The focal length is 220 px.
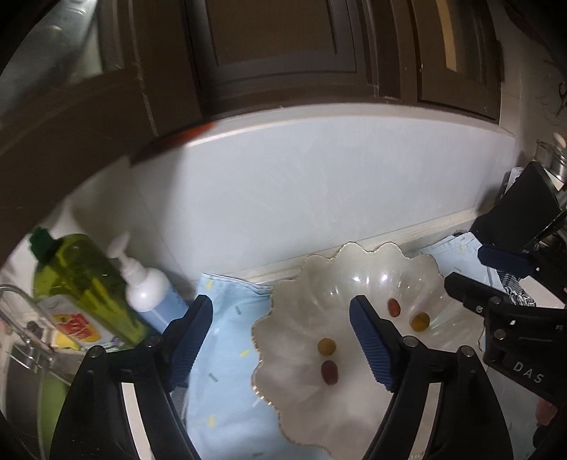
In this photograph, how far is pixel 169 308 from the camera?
230 millimetres

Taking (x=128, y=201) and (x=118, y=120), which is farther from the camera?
(x=128, y=201)

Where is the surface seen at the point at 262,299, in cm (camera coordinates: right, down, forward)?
(-2.7, 8.7, 31.2)

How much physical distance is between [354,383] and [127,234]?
31.3cm

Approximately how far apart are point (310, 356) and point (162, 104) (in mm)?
311

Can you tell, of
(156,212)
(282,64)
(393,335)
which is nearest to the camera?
(393,335)

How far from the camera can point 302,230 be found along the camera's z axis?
284mm

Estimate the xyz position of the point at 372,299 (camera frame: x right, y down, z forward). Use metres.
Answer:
(0.133, 0.086, 0.289)

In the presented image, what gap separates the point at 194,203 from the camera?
225 mm

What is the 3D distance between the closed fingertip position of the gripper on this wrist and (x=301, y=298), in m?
0.155

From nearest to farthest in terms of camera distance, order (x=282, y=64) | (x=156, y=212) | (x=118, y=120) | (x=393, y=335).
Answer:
(x=393, y=335)
(x=118, y=120)
(x=156, y=212)
(x=282, y=64)

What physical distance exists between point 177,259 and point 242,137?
178 millimetres

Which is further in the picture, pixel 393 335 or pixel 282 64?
pixel 282 64

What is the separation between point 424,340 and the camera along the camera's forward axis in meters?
0.225

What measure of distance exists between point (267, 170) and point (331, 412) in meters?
0.277

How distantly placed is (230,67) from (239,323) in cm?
39.0

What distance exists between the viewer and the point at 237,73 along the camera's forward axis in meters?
0.259

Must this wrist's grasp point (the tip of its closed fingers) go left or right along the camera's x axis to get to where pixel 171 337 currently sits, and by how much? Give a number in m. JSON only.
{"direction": "left", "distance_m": 0.043}

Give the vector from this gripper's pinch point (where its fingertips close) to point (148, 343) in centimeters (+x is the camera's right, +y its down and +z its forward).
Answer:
(-5.1, 0.6, -6.4)

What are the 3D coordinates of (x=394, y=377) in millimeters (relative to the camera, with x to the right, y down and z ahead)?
(42, 50, 60)

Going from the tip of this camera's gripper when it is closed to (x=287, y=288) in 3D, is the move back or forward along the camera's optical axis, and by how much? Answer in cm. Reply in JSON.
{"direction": "forward", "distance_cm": 13.9}

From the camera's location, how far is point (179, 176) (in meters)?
0.201

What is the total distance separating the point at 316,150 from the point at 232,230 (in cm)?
13.6

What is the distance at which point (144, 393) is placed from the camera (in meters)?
0.044

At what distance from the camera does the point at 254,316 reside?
0.300 meters

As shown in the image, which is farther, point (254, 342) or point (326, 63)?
point (326, 63)

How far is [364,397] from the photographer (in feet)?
0.630
